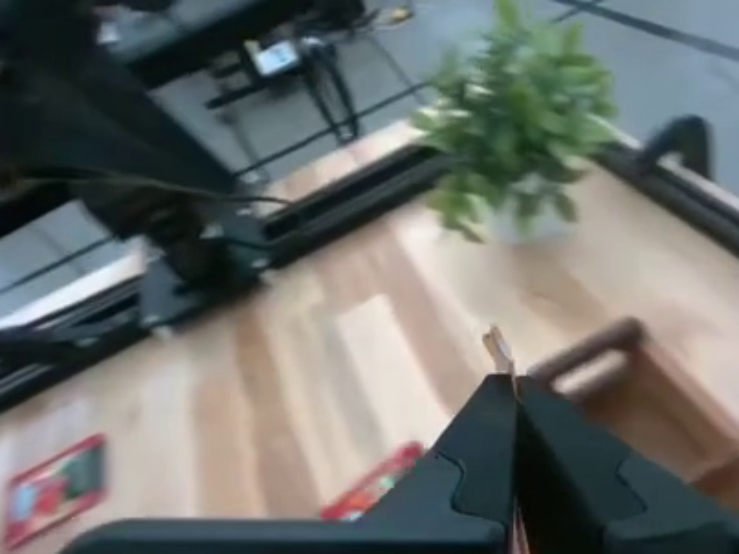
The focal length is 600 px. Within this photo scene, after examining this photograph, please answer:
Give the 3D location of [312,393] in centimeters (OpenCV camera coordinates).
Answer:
(-4.0, 8.6, 44.6)

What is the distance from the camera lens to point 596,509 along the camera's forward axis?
5.8 cm

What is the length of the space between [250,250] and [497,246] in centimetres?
23.2

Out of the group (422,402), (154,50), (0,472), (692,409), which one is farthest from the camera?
(154,50)

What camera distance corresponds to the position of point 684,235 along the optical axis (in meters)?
0.41

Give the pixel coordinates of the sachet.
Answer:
[497,349]

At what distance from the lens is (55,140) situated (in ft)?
0.64

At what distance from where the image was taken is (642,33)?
246.2 centimetres

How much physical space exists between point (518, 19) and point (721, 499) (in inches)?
11.99

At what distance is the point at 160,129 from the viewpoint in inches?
8.10

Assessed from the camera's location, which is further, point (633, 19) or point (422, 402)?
point (633, 19)

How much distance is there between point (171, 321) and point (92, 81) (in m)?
0.39

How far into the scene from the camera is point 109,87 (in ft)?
0.66

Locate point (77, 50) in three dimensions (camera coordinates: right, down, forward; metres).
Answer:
(-0.086, -0.068, 0.193)

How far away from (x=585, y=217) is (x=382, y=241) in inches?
7.34

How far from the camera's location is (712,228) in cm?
39.3

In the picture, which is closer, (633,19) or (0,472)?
(0,472)

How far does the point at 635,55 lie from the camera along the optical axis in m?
2.35
